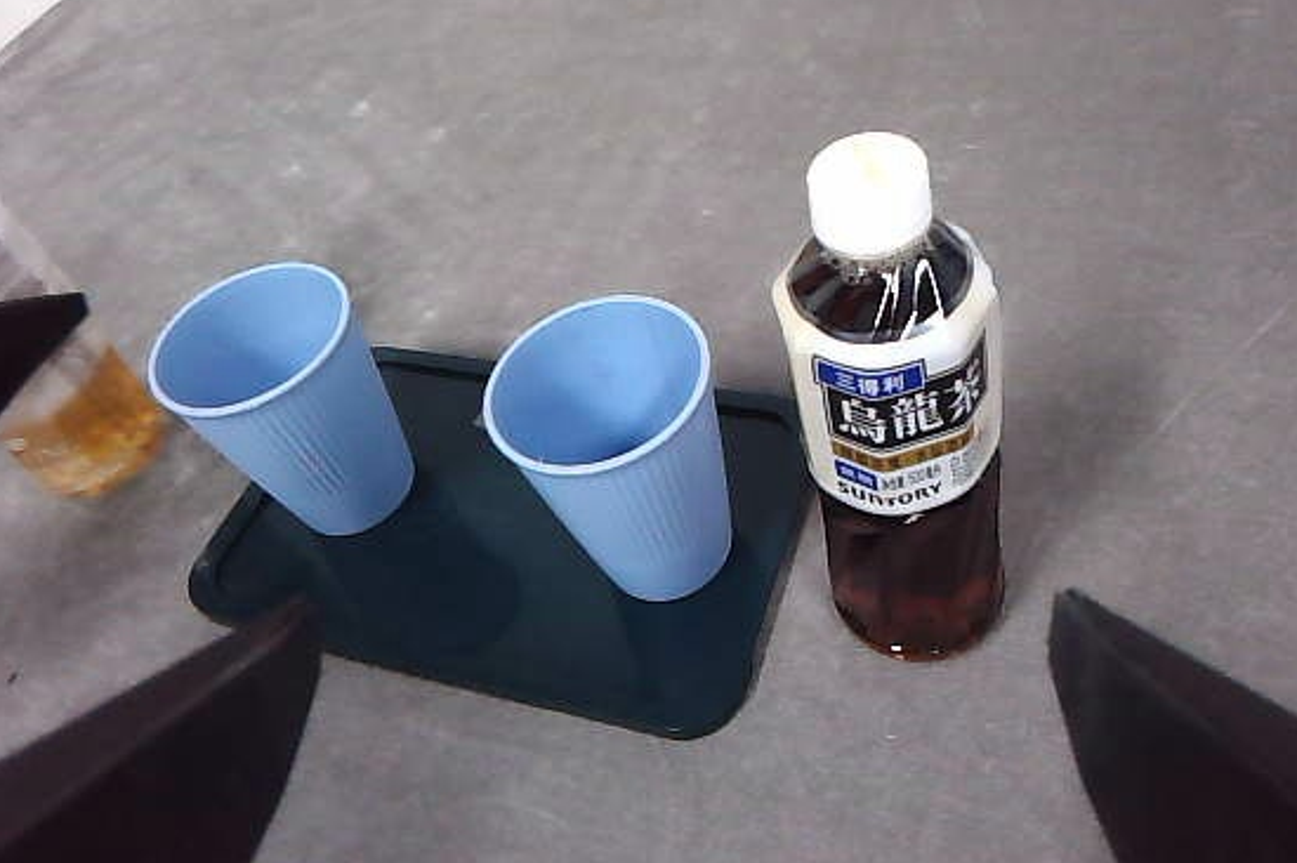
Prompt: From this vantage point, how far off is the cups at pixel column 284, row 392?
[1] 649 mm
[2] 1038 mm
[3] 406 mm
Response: 3

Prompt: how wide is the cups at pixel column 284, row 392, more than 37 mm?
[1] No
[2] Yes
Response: 2

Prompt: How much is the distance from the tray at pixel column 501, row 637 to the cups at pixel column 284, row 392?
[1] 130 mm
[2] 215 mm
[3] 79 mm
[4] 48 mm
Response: 1

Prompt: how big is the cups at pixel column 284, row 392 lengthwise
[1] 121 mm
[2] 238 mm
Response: 1

